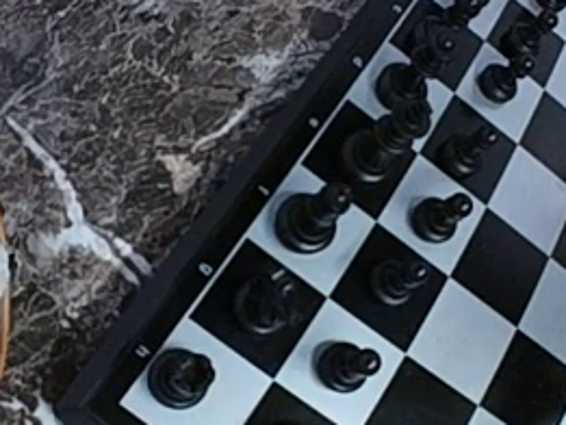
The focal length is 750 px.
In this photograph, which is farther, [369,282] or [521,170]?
[521,170]

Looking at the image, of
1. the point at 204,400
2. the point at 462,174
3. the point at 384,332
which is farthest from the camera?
the point at 462,174

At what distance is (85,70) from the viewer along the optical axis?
24.9 centimetres

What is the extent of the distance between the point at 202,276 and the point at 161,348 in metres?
0.025

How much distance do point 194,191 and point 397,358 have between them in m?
0.087

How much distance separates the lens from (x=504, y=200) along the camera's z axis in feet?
0.867

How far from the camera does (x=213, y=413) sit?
0.213 metres

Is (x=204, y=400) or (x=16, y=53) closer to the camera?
(x=204, y=400)

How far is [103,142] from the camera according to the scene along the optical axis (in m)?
0.244

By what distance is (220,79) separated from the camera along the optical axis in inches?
10.40

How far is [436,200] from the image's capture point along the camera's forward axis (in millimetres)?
248

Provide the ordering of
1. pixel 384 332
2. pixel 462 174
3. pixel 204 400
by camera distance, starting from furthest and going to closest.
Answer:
pixel 462 174 > pixel 384 332 > pixel 204 400

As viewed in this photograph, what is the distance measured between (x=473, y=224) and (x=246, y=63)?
101mm

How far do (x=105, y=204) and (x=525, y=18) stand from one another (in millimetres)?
189

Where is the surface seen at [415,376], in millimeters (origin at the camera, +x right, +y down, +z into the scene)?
(42, 53, 234)

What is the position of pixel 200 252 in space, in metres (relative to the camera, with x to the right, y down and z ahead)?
(-0.025, 0.012, 0.225)

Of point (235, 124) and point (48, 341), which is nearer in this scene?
point (48, 341)

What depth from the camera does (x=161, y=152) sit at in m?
0.249

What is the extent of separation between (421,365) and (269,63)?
121mm

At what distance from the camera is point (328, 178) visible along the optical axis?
246 mm

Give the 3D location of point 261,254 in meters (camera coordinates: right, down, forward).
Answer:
(-0.007, 0.013, 0.231)

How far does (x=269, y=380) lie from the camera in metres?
0.220

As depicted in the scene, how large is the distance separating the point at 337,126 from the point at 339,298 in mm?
59
